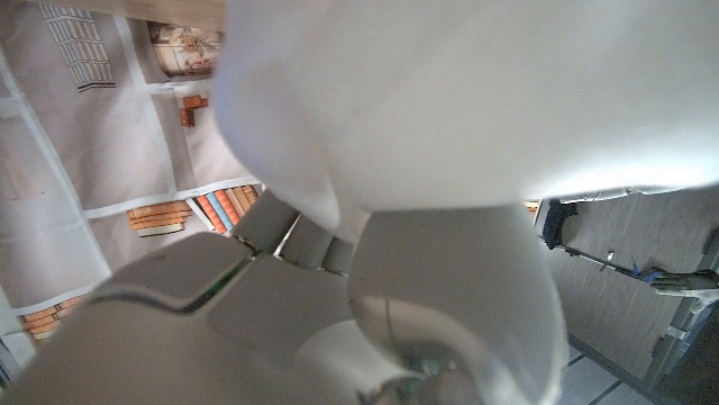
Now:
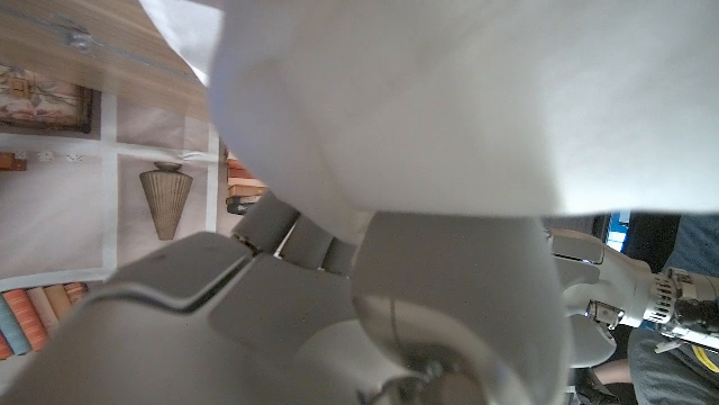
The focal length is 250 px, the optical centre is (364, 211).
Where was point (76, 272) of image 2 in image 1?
[247, 178]
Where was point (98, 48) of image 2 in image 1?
out of view
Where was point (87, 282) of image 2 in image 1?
[253, 185]
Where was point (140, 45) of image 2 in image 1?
out of view
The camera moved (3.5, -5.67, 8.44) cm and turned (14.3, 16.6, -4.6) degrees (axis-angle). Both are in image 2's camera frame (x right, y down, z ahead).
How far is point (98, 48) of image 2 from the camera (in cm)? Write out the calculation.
Match in image 1: out of view, so can't triangulate
Estimated depth ≈ 23.2 cm
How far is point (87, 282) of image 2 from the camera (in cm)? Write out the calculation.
Match in image 1: (253, 185)
Lens distortion: small
With the camera's turn undone = (253, 185) rotated by (-14.3, -16.6, 4.6) degrees = (150, 235)
Shift in x = 150 − 87 = 63 px
Pixels from centre = 150 − 364 = -214 px
Depth = (focal length × move right − pixels from centre × move ahead) / shift = (250 × 3.5 − (-214) × 8.44) / 63 = (875 − (-1806.16)) / 63 = 2681.16 / 63 = 42.6 cm
